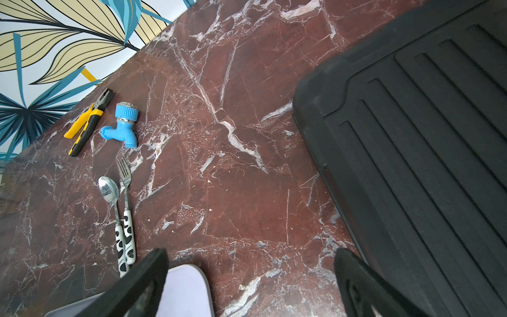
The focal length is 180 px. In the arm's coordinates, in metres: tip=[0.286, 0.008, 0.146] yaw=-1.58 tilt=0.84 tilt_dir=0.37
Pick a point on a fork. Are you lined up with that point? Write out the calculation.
Fork: pixel (124, 168)
Going straight down, the gripper lands at: (293, 235)
Error right in the picture ≈ -0.321 m
Error up in the picture ≈ 0.100 m
Picture right, in the arm's axes = (cos(yaw), sin(yaw)) = (cos(-1.58), sin(-1.58)) = (-0.009, -1.000)
Picture up, in the arm's axes = (-sin(yaw), cos(yaw)) = (1.000, -0.009)
Move = error right * picture right + error up * picture up = -0.321 * (-0.009, -1.000) + 0.100 * (1.000, -0.009) = (0.103, 0.320) m
Target = tip + move = (0.286, 0.008) + (0.103, 0.320) = (0.389, 0.328) m
Length of the move = sqrt(0.103^2 + 0.320^2) = 0.336 m
Lined up (within 0.02 m)? 0.336 >= 0.02, so no
